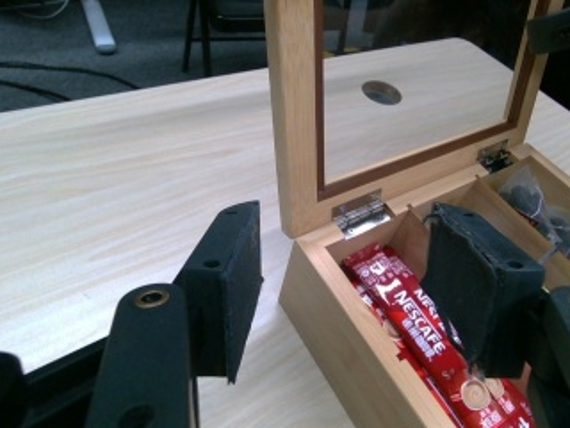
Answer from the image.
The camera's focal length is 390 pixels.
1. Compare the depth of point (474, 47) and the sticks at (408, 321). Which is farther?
point (474, 47)
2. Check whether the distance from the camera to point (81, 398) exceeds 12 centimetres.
nope
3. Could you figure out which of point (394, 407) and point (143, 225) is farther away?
point (143, 225)
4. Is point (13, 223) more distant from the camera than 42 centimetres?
nope
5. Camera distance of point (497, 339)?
7.4 centimetres
